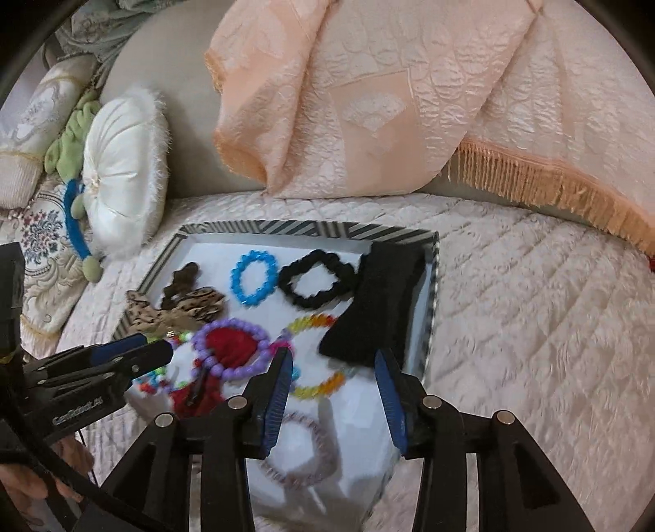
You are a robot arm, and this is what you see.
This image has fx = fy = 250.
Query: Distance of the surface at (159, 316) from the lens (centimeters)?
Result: 23.2 cm
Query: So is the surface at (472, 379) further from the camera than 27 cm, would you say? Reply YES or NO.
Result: NO
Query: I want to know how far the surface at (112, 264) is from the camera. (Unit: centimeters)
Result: 43.4 cm
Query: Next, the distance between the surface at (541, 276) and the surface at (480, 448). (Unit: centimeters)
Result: 19.2 cm
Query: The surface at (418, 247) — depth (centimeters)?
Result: 19.4 cm
